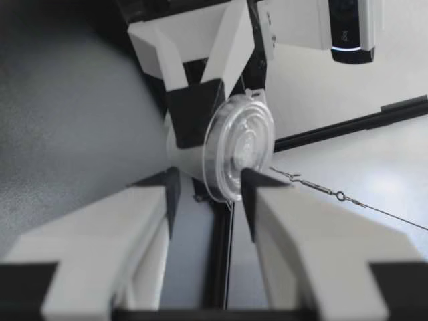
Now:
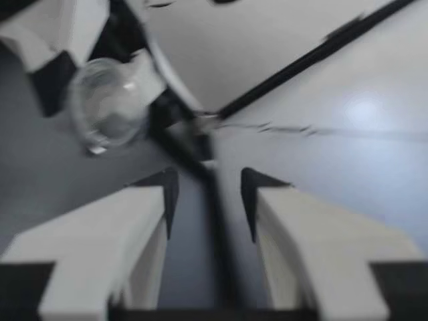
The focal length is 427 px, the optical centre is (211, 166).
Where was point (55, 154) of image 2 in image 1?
[91, 147]
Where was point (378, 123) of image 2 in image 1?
[411, 211]
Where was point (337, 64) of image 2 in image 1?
[383, 139]
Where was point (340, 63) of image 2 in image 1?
[387, 139]
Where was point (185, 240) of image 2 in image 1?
[185, 270]
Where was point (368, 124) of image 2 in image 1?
[399, 208]
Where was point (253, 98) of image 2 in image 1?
[289, 145]
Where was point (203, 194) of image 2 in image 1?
[212, 225]
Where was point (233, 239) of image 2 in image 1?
[229, 280]
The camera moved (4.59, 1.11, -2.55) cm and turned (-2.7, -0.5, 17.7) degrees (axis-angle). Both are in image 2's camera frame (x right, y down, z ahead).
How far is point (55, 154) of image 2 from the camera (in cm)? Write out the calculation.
Match in image 1: (91, 147)
Lens distortion: small
With the camera's turn undone = (91, 147) rotated by (2.7, 0.5, -17.7) degrees = (92, 164)
Shift in x = 92 - 55 = 37 px
Pixels from centre = 92 - 211 = -119 px
Depth = (focal length × move right - pixels from centre × move ahead) / shift = (427 × 4.59 - (-119) × (-2.55)) / 37 = (1959.93 - 303.45) / 37 = 1656.48 / 37 = 44.8 cm
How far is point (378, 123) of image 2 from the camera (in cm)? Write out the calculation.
Match in image 1: (411, 211)
Lens distortion: small
With the camera's turn undone = (411, 211) rotated by (2.7, 0.5, -17.7) degrees = (417, 128)
Shift in x = 417 - 378 = 39 px
Pixels from centre = 417 - 211 = 206 px
Depth = (focal length × move right - pixels from centre × move ahead) / shift = (427 × 4.59 - 206 × (-2.55)) / 39 = (1959.93 - (-525.3)) / 39 = 2485.23 / 39 = 63.7 cm
